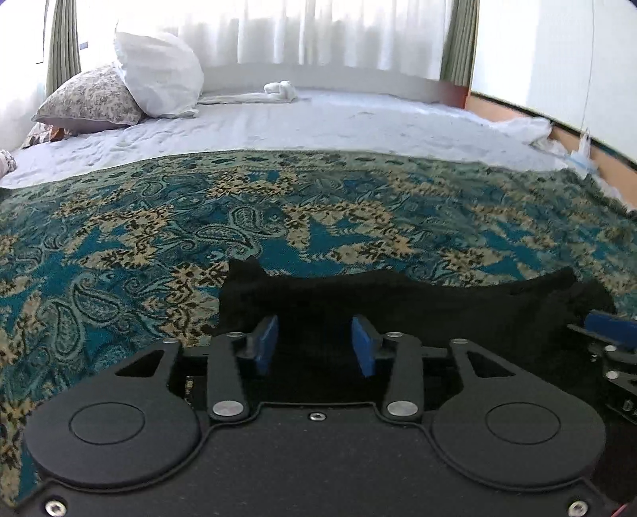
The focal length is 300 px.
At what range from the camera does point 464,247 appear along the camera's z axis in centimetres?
26.8

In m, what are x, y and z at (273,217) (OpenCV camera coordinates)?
(-0.043, -0.032, 0.285)

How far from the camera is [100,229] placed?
0.817ft

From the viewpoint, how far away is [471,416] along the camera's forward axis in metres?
0.05

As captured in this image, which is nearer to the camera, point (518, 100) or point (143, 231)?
point (143, 231)

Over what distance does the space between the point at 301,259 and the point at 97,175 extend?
0.40m

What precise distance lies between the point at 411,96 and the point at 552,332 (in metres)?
1.67

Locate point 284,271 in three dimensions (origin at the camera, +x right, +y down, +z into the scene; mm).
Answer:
(-25, 15, 223)

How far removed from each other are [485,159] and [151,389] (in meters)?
0.69

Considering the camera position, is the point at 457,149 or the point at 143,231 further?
the point at 457,149

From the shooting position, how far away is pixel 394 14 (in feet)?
3.91

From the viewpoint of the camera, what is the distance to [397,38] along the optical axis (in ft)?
4.20

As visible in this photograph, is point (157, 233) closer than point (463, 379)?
No

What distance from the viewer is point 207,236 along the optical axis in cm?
25.4

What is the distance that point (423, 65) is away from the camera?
1.38m

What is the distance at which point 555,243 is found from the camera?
29.6 centimetres

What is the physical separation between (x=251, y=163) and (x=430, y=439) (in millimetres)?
412
